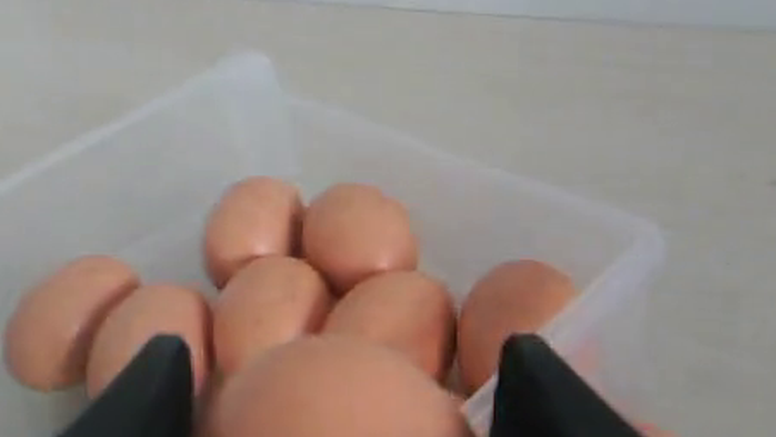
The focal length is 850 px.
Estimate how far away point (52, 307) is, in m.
0.322
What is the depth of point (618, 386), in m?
0.289
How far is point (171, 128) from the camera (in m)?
0.422
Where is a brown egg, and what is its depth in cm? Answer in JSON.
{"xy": [57, 317], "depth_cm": 31.8}
